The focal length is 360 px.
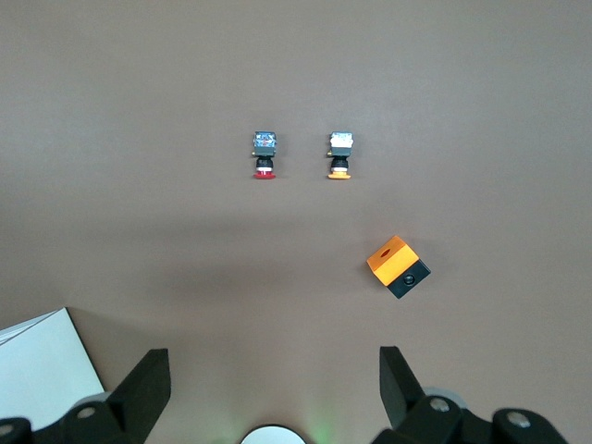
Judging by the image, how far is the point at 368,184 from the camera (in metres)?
0.636

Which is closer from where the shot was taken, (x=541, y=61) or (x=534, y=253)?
(x=541, y=61)

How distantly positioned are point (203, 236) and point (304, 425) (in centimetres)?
43.4

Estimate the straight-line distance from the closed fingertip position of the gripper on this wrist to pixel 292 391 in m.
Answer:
0.614

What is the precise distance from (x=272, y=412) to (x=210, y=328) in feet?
0.706

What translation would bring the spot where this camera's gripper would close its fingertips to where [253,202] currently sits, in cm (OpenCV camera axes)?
(-6.9, -9.8, 48.4)

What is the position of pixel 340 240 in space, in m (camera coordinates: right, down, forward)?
(0.078, 0.032, 0.655)

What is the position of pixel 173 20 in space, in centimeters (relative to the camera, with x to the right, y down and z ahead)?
(-21.0, -34.1, 59.7)

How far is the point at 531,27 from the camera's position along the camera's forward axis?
22.89 inches

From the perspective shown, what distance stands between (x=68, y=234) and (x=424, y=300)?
679 mm

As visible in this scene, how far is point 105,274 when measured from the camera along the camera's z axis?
26.76 inches

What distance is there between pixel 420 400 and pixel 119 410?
95 millimetres

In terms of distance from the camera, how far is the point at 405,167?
628mm

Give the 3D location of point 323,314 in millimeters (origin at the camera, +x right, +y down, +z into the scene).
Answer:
(48, 172, 681)

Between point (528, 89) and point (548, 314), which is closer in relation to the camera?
point (528, 89)

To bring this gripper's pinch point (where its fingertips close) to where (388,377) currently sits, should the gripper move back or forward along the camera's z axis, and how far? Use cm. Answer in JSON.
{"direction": "back", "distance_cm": 2.7}

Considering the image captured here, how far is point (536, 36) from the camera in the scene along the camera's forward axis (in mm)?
584

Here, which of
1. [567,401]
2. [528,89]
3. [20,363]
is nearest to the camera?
[20,363]

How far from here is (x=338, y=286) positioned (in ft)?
2.200

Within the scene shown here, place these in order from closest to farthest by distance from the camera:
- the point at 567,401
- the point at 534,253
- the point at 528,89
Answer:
the point at 528,89 → the point at 534,253 → the point at 567,401

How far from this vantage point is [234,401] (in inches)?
28.35

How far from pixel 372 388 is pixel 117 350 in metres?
0.512

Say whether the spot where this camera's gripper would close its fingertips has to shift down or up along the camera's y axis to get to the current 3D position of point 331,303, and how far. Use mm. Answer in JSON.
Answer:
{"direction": "down", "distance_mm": 92}

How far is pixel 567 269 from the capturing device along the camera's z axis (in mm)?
649

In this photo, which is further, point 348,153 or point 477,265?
point 477,265

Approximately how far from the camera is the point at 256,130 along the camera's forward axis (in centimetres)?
62.5

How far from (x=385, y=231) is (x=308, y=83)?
29.2cm
